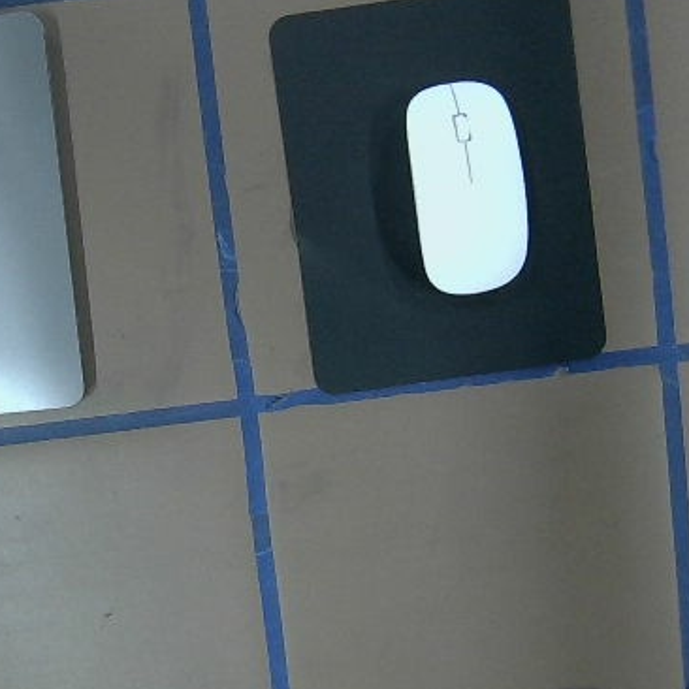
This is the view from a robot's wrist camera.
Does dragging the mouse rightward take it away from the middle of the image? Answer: yes
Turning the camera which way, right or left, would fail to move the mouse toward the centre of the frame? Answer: left
